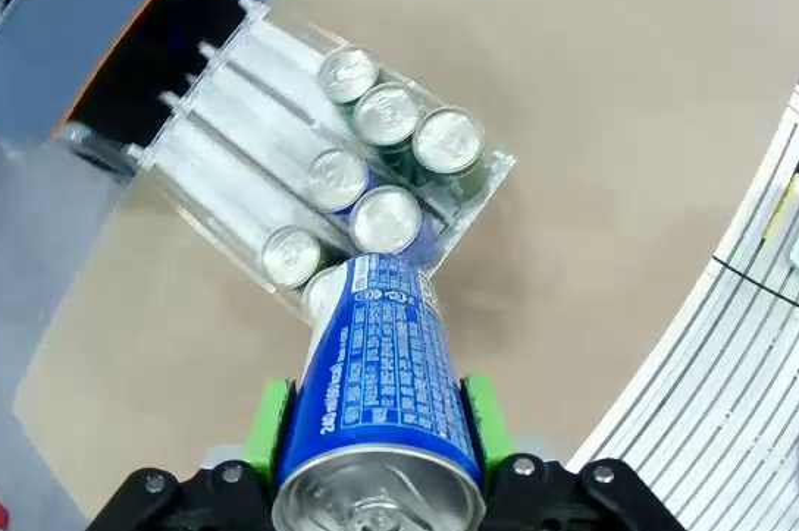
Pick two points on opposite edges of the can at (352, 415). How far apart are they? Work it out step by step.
True span ≈ 4.2 cm
Edges: (291, 415), (464, 415)
Apparent span = 464 - 291 = 173 px
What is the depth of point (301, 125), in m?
0.569
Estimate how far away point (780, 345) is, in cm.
52.9
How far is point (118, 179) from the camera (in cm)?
171.7
